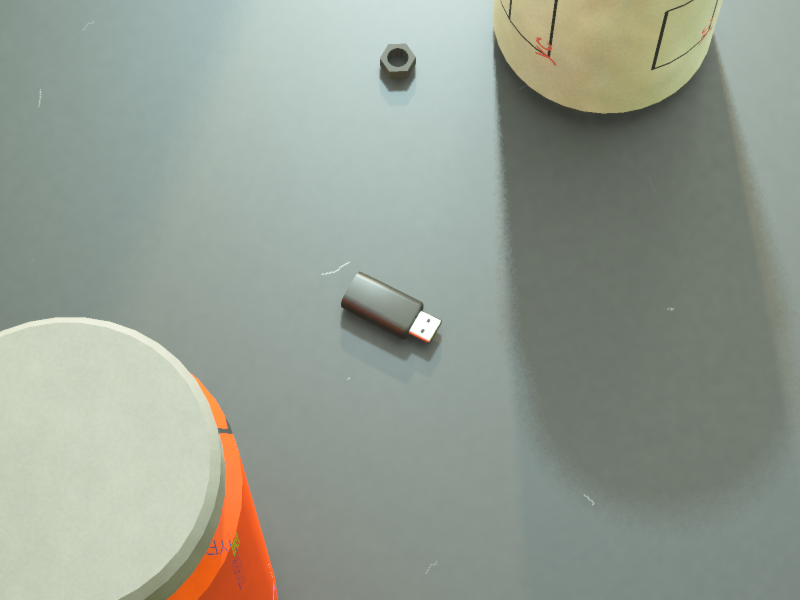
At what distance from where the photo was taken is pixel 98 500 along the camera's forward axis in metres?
0.378

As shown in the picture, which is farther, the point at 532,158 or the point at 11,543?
the point at 532,158

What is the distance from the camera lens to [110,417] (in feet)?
1.262

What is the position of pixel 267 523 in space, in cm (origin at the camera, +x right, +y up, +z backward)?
(-3.7, -6.3, -52.2)

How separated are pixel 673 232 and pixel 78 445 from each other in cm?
23.3

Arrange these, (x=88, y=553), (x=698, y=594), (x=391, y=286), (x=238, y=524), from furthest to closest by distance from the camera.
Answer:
(x=391, y=286) > (x=698, y=594) > (x=238, y=524) > (x=88, y=553)

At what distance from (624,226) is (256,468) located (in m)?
0.132

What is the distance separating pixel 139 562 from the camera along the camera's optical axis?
37.3 centimetres

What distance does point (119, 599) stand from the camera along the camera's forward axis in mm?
370

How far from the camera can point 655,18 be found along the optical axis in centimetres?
51.4

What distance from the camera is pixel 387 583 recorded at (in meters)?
0.515

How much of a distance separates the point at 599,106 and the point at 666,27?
1.79 inches

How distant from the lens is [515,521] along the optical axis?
0.522m

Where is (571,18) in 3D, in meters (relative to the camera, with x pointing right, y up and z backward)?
(0.048, 0.079, -0.518)

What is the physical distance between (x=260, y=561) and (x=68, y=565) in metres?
0.083

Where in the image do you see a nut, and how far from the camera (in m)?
(395, 52), 0.575 m

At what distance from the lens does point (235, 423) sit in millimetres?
533

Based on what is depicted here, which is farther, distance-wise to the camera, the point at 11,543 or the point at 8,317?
the point at 8,317
